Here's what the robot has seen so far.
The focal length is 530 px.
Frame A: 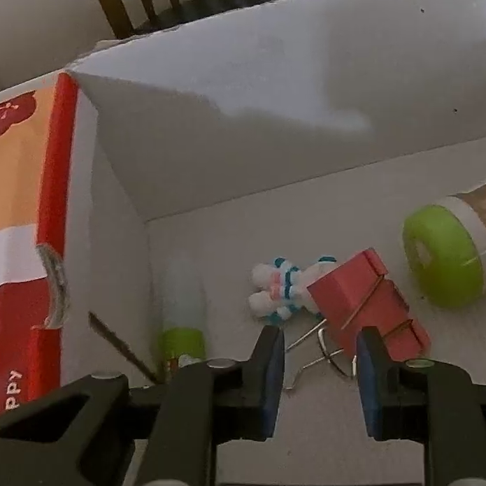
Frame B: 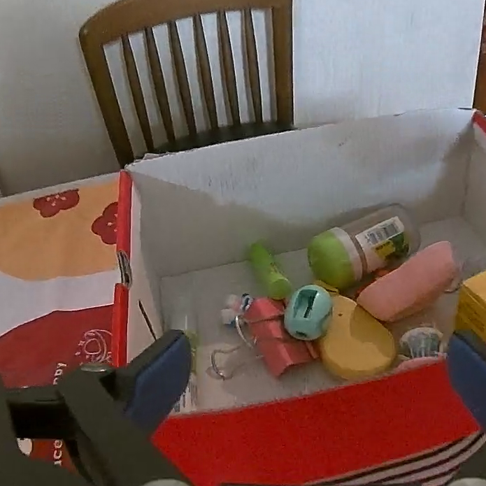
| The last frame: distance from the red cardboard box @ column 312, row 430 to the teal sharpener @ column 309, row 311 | 11.3 cm. |
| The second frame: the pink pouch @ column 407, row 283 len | 6.7 cm. |
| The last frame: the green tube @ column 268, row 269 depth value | 37.1 cm. |
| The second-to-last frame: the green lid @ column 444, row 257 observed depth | 20.9 cm. |
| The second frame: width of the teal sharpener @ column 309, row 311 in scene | 2.9 cm. |
